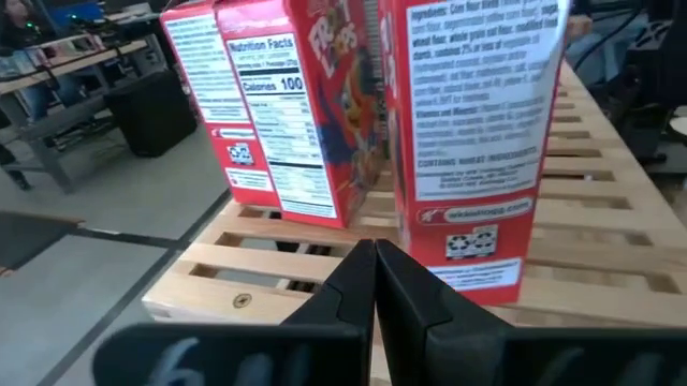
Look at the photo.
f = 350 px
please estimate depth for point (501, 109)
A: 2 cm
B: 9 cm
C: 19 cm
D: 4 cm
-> B
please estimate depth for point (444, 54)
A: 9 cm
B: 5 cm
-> A
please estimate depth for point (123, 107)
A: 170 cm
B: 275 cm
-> B
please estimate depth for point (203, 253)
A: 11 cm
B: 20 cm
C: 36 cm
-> B
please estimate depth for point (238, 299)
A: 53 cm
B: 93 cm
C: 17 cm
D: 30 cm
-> C
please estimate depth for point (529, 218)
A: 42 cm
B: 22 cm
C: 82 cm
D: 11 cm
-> D
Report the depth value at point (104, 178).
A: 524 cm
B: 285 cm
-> B
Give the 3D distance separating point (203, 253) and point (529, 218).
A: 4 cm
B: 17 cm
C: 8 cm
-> B
